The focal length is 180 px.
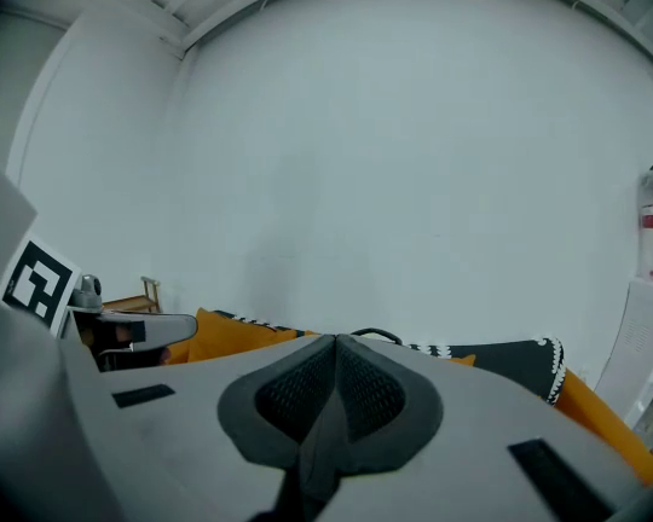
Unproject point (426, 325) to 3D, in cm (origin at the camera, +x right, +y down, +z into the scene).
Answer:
(34.1, 22.7, 56.6)

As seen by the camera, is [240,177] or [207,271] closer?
[240,177]

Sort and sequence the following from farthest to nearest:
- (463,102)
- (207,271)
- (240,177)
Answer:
1. (207,271)
2. (240,177)
3. (463,102)

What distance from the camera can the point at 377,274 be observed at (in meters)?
0.606

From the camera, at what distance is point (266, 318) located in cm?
80.0

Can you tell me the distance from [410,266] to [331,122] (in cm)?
60.2

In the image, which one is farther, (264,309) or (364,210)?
(264,309)

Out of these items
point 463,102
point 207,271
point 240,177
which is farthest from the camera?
point 207,271

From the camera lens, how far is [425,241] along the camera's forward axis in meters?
0.537

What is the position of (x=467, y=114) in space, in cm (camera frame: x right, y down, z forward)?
(48.0, -49.7, 41.1)

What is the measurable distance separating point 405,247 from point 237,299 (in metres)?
0.793

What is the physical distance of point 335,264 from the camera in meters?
0.654

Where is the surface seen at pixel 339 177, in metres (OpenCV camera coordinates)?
(0.044, -0.298, 0.606)

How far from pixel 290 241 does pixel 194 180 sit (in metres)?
0.784

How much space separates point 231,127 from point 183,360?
1182 mm

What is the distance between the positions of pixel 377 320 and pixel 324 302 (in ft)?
0.678

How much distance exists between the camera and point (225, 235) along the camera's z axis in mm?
837

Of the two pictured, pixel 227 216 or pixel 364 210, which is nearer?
pixel 364 210

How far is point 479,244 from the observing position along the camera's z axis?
47.4cm

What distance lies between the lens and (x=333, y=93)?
56.3 cm

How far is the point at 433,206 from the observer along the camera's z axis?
0.512m

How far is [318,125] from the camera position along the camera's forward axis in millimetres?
604

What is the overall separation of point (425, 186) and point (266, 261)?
2.191ft
